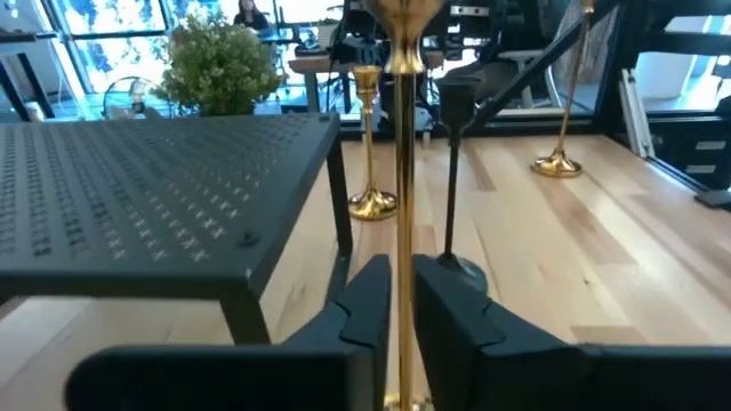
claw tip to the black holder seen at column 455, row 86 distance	17.8 centimeters
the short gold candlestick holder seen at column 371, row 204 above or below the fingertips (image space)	above
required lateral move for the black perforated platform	left
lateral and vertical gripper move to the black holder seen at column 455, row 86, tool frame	right: 4.7 centimeters / up: 4.9 centimeters
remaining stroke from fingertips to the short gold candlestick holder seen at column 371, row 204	33.6 centimeters
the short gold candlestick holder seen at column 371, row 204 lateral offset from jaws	left: 0.8 centimeters
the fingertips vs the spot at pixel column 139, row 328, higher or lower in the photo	higher
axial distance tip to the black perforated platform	7.2 centimeters
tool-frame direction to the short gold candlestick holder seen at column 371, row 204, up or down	down
